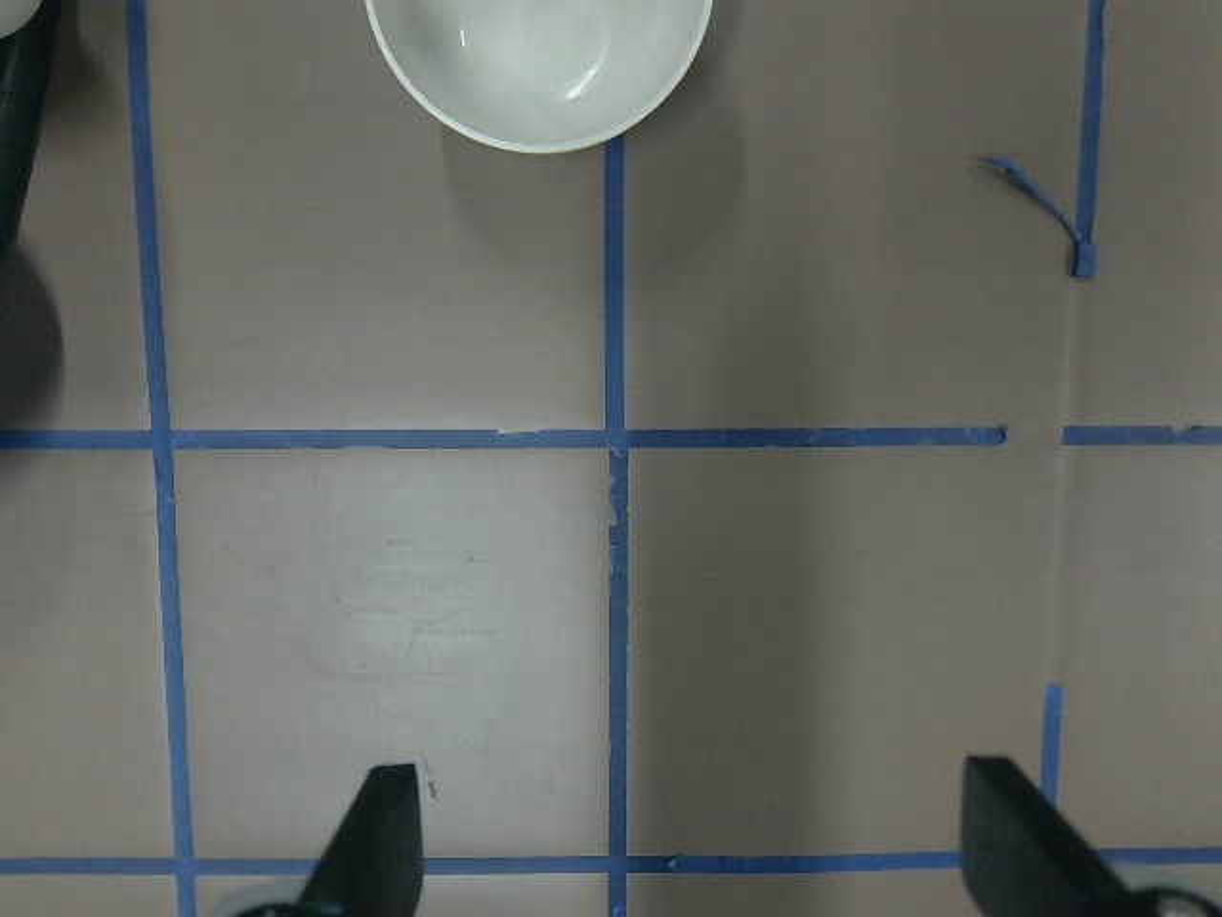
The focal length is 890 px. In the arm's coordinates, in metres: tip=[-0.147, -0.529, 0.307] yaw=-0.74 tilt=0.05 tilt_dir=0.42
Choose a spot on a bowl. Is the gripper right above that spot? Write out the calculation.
Bowl: at (524, 75)
Where the gripper would land: (632, 531)
Gap right in the picture ≈ -0.049 m
Gap up in the picture ≈ 0.229 m
Picture right, in the arm's axes = (cos(yaw), sin(yaw)) = (cos(-0.74), sin(-0.74)) = (0.738, -0.674)
Picture up, in the arm's axes = (-sin(yaw), cos(yaw)) = (0.674, 0.738)
Move = gap right · picture right + gap up · picture up = -0.049 · (0.738, -0.674) + 0.229 · (0.674, 0.738) = (0.118, 0.202) m
New position = tip + move = (-0.147, -0.529) + (0.118, 0.202) = (-0.029, -0.327) m
Distance to move = √(0.118² + 0.202²) = 0.234 m
Lined up (within 0.02 m)? 0.234 ≥ 0.02, so no
